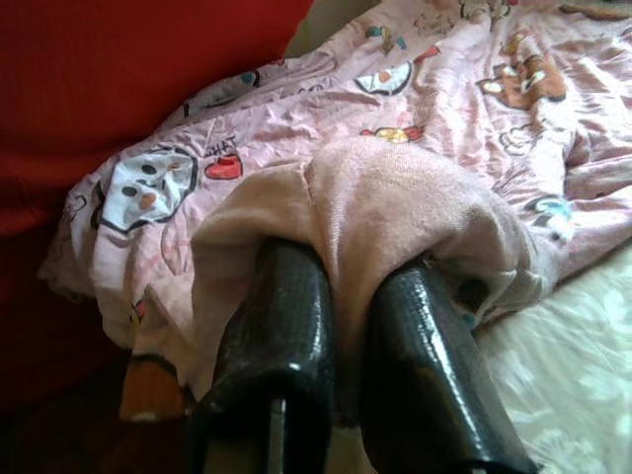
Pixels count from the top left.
(1) Please report the distance between the lens and the pale sheet near (583, 327). Measure in centimeters.
Solution: roughly 40.6 centimetres
(2) Please tell me the depth of the spot at pixel (548, 451) as seen from the camera. Measure in centimeters.
Solution: roughly 32.8 centimetres
(3) Guess how far the pink blanket near (415, 129) is from the lens. Measure in centimeters.
Solution: roughly 68.6 centimetres
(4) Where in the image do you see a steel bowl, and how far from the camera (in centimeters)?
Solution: steel bowl not visible
